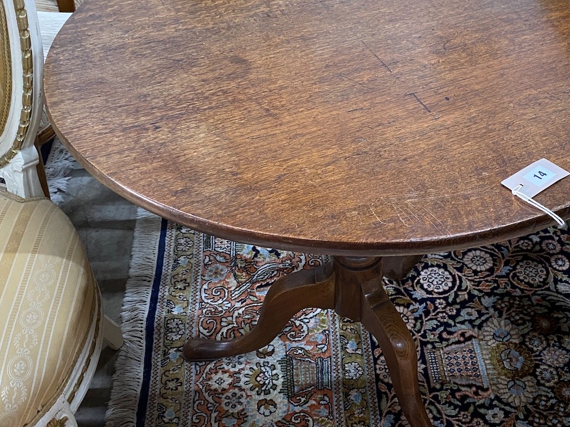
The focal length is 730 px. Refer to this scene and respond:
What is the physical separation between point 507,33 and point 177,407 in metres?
0.81

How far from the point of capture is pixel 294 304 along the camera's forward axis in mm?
1228

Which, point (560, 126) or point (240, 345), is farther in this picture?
point (240, 345)

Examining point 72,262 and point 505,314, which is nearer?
point 72,262

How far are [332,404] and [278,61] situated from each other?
622 mm

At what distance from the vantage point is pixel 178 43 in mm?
959

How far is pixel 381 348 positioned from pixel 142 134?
22.6 inches

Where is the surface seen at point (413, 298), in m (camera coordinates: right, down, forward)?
(0.25, 0.17, 1.41)

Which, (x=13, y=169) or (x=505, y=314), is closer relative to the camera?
(x=13, y=169)

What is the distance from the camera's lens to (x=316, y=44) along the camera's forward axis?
3.11 ft

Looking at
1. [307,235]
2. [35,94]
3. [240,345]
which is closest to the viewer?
[307,235]

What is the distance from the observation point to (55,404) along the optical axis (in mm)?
917

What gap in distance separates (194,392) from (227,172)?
64 cm

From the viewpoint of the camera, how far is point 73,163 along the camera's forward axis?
1.77m

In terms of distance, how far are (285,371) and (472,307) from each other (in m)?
0.38

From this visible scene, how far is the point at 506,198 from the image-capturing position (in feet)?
2.36

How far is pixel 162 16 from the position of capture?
102cm

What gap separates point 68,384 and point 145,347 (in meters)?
0.44

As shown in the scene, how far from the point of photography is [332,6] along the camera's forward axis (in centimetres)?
102

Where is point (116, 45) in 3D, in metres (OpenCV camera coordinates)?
(-0.22, -0.22, 0.96)

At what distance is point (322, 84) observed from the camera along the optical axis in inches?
34.7

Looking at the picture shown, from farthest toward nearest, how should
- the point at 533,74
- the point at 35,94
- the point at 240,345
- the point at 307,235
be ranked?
the point at 240,345
the point at 35,94
the point at 533,74
the point at 307,235

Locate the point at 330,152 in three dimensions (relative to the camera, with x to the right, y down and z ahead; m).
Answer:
(0.05, -0.07, 0.78)
